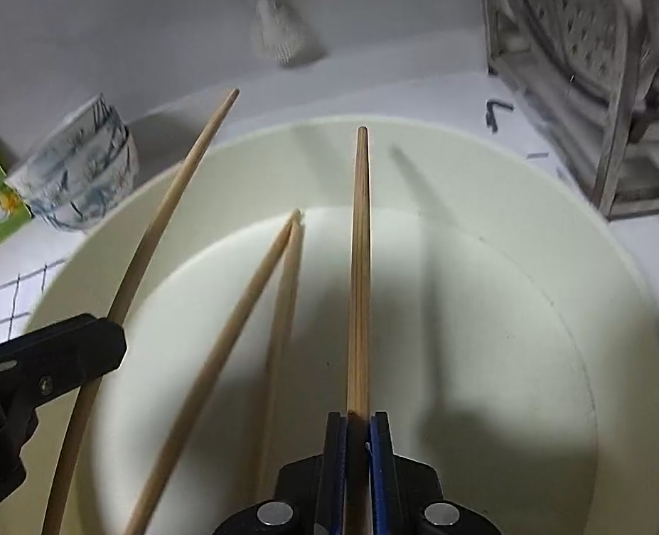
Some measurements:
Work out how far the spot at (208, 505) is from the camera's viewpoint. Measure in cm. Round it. 17
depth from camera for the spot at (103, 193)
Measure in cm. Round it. 33
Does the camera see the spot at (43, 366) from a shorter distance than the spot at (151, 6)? yes
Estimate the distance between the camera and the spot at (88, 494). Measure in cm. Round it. 19
